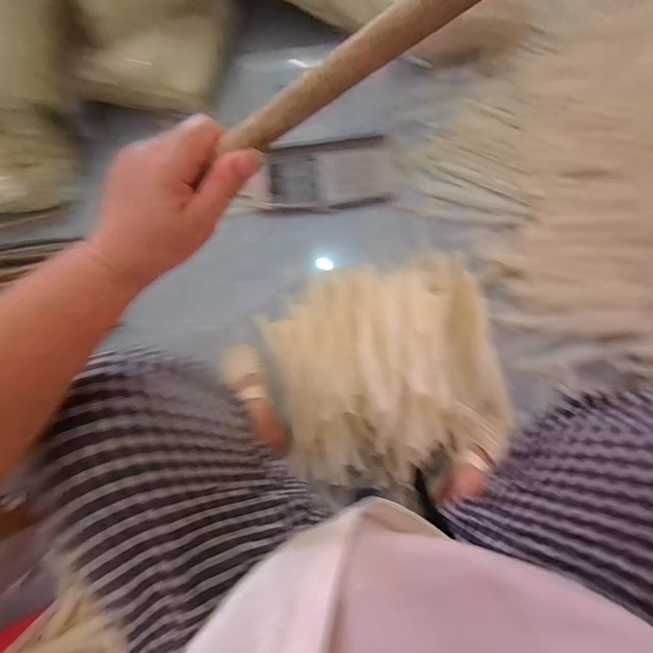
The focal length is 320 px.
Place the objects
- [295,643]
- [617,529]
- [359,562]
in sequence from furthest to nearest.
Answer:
1. [617,529]
2. [359,562]
3. [295,643]

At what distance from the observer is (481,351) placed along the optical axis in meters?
0.639

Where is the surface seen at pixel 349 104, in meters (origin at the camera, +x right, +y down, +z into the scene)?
(0.051, -0.486, 0.698)

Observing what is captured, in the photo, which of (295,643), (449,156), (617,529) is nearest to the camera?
(295,643)

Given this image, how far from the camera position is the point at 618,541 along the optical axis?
24.1cm

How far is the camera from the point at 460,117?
84.1 cm

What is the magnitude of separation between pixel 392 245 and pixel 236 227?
0.369 metres

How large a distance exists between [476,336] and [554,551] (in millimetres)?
428

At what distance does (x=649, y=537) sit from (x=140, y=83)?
113.0cm

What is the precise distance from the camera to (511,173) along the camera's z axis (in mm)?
785

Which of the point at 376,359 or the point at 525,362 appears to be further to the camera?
the point at 525,362

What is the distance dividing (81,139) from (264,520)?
102.0 cm

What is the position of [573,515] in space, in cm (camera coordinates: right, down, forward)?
(20.5, 15.7, 26.4)

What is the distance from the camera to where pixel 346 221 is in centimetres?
76.6

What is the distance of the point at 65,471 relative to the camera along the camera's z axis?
222mm

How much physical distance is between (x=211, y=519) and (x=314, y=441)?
0.348m

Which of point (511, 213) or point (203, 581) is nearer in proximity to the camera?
point (203, 581)

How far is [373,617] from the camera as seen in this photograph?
6.40 inches

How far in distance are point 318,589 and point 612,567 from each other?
23.9cm

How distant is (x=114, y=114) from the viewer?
2.681 ft

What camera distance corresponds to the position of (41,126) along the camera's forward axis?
0.743m

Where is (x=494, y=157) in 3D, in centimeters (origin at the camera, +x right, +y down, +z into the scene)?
(42.5, -42.9, 80.9)

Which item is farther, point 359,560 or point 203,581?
point 203,581
